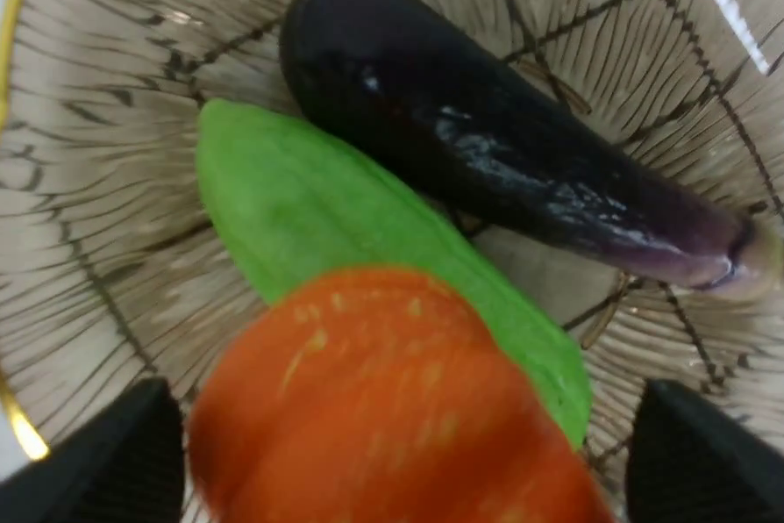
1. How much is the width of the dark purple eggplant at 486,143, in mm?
roughly 33 mm
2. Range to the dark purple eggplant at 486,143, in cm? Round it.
The camera is 18 cm from the dark purple eggplant at 486,143.
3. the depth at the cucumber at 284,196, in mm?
Approximately 176 mm.
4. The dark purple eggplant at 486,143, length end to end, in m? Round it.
It's 0.12 m long.
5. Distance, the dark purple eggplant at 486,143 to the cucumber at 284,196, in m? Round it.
About 0.05 m apart.
